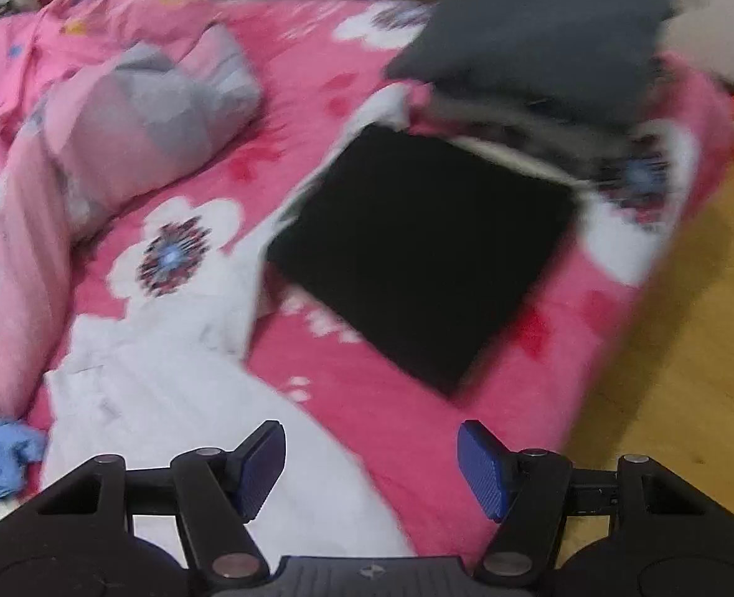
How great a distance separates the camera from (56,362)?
63.1 centimetres

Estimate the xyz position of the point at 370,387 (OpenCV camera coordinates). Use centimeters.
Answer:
(0.3, 8.2, 42.9)

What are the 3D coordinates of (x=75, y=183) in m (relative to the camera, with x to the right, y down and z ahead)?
(-0.467, -0.191, 0.625)

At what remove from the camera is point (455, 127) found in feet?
1.587

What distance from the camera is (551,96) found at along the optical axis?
1.251ft

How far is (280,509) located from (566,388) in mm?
286

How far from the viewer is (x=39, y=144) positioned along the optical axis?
1.835ft

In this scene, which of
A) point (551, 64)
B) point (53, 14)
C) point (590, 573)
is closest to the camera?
point (590, 573)

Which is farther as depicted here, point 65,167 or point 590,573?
point 65,167

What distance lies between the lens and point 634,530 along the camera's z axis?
0.189 ft

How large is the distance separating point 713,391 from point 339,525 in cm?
80.7

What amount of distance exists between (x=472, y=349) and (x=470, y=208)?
12.2 cm

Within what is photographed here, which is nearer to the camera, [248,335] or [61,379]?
[248,335]

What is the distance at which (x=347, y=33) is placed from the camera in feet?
2.360

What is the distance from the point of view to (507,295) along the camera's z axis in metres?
0.357

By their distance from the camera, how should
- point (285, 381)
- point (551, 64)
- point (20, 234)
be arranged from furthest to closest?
point (20, 234) → point (285, 381) → point (551, 64)

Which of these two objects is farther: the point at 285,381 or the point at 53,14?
the point at 53,14

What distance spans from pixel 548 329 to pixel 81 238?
2.390 ft

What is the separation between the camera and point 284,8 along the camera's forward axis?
866 millimetres

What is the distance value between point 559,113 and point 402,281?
22.3 cm

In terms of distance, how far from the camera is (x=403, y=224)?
0.399m

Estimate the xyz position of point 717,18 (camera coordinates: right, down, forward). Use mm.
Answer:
(923, -771, 799)

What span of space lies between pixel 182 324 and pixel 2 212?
1.257ft
